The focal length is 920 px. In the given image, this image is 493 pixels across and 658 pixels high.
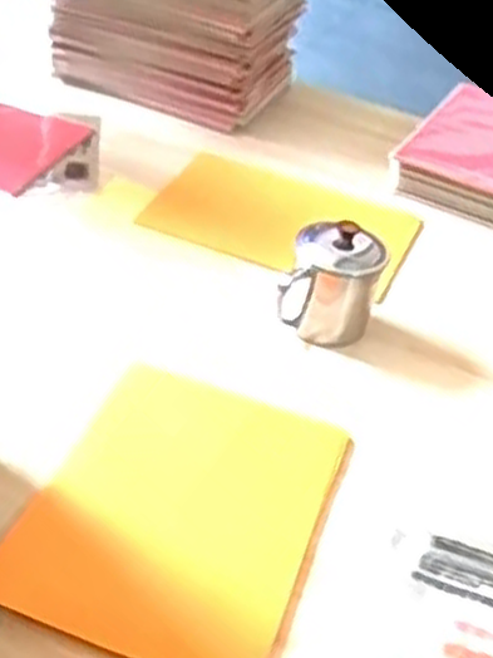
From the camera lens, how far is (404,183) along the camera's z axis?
3.984 feet

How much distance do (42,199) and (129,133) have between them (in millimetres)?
214

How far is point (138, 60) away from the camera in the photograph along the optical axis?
4.180 ft

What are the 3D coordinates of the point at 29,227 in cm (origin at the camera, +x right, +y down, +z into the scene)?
(-24.4, -11.2, 103.9)

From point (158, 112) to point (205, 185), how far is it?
23.9cm

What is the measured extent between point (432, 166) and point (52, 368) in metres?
0.565

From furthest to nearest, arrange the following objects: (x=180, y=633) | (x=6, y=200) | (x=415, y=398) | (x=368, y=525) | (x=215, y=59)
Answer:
1. (x=215, y=59)
2. (x=6, y=200)
3. (x=415, y=398)
4. (x=368, y=525)
5. (x=180, y=633)

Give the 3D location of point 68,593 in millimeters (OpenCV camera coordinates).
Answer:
(-127, 187, 628)

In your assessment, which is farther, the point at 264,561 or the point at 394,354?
the point at 394,354

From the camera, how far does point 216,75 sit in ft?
4.154

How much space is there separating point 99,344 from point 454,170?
0.519 m

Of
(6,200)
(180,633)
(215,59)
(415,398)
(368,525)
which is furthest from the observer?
(215,59)

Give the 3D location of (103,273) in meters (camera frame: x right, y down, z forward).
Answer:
(-0.159, -0.061, 1.027)

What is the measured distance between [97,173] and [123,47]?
22.4 centimetres

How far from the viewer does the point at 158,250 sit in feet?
3.527

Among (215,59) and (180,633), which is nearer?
(180,633)

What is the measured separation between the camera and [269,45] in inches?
51.40

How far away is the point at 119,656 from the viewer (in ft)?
2.017

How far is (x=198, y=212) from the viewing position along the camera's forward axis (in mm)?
1113

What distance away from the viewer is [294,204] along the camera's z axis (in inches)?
44.34

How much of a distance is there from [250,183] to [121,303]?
228mm

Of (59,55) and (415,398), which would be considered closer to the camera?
(415,398)

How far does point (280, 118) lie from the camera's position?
1343 mm
